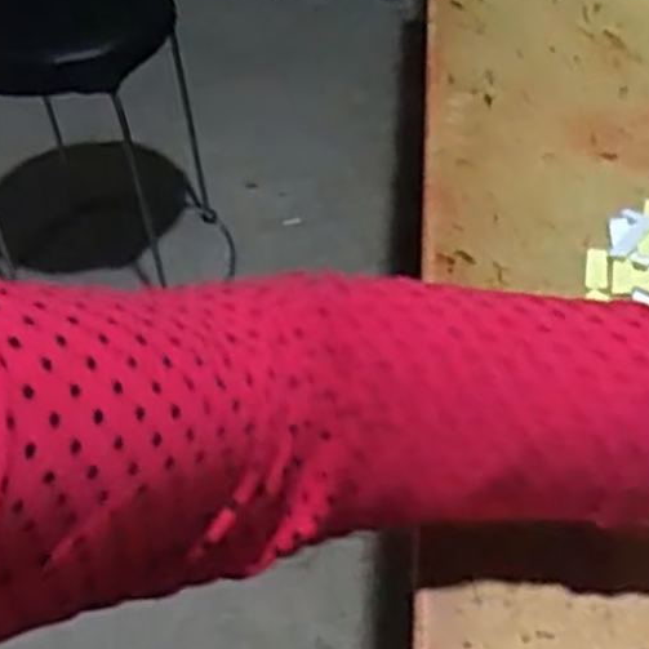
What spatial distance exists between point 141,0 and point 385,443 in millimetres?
953

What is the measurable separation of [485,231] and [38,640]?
77.1cm

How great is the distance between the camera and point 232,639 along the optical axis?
1.104m

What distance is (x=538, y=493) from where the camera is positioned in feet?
1.063

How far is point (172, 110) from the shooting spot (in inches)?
62.44

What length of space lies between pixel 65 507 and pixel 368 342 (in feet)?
0.363

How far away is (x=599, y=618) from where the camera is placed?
36.6 centimetres

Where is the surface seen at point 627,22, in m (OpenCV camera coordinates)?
(0.199, -0.198, 0.637)

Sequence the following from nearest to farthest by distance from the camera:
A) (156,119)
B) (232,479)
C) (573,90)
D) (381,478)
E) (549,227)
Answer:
(232,479) → (381,478) → (549,227) → (573,90) → (156,119)

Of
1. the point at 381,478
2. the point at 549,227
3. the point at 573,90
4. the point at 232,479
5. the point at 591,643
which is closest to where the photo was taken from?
the point at 232,479

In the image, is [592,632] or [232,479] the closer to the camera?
[232,479]

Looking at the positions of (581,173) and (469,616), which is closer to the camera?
(469,616)

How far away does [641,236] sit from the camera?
49.4 cm

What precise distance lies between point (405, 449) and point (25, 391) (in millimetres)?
131

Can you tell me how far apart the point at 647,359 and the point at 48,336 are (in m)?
0.182

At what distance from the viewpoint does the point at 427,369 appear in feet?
1.025

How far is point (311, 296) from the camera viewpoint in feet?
1.074

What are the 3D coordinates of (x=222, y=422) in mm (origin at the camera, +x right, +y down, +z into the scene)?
(-28, 27, 280)

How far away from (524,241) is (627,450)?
0.203 metres

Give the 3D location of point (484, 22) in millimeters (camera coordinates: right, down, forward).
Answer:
(105, -198, 641)

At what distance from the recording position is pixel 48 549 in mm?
251

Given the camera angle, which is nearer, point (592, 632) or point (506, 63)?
point (592, 632)

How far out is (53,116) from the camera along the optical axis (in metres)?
1.602
